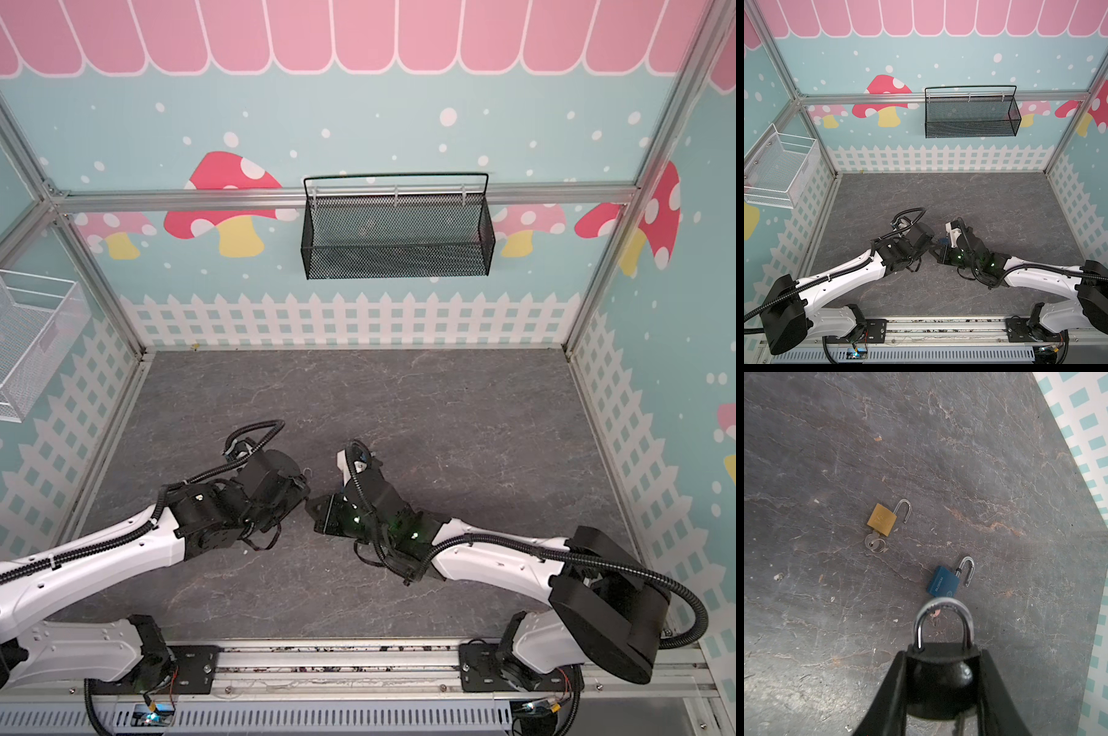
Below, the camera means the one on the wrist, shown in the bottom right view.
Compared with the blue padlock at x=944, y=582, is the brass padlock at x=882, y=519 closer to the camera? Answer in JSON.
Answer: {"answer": true}
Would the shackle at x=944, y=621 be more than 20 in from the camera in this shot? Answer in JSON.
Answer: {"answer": false}
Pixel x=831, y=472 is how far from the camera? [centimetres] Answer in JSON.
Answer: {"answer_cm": 19.9}
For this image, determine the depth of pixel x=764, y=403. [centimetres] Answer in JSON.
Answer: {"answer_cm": 17.2}
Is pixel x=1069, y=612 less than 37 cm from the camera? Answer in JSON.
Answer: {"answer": false}
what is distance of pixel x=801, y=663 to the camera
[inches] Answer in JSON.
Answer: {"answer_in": 7.5}
